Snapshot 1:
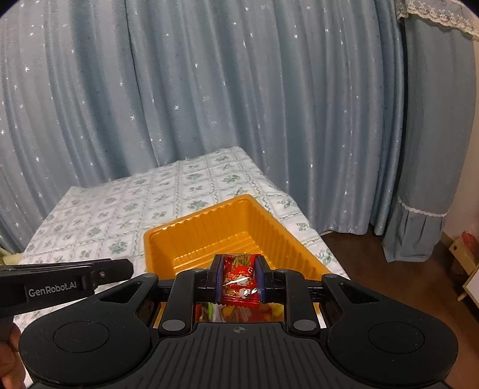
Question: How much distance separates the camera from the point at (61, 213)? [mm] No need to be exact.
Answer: About 655 mm.

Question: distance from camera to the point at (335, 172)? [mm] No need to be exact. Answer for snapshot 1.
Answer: The point at (335, 172) sits about 1168 mm away.

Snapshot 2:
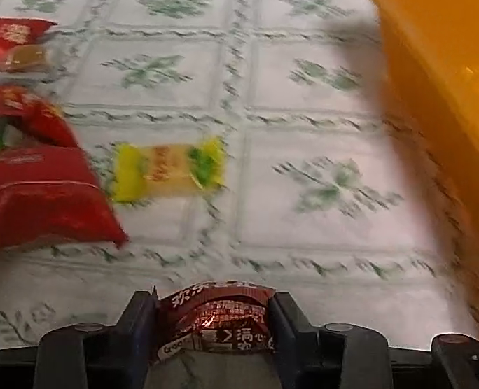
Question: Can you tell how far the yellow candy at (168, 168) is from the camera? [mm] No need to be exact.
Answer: 218 mm, roughly.

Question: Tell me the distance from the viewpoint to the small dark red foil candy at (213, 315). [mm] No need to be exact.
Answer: The depth is 132 mm.

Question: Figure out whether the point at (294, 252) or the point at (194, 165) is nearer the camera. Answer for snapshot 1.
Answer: That would be the point at (294, 252).

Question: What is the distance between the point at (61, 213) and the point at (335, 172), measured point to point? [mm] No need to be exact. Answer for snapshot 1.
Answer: Looks like 1339 mm.

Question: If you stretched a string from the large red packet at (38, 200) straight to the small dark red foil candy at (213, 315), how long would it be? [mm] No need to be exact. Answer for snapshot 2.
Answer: approx 84 mm

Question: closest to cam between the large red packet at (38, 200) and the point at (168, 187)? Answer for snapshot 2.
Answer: It looks like the large red packet at (38, 200) is nearer.

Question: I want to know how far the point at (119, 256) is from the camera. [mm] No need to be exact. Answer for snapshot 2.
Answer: 195 mm from the camera.

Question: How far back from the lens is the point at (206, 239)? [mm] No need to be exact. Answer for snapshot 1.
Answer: Somewhere near 420 mm.

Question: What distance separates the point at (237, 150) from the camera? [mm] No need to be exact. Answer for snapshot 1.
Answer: Approximately 827 mm.

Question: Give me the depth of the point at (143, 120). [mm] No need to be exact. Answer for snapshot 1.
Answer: That's 759 mm.

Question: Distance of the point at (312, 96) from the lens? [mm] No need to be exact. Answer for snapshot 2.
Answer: Depth: 270 mm.

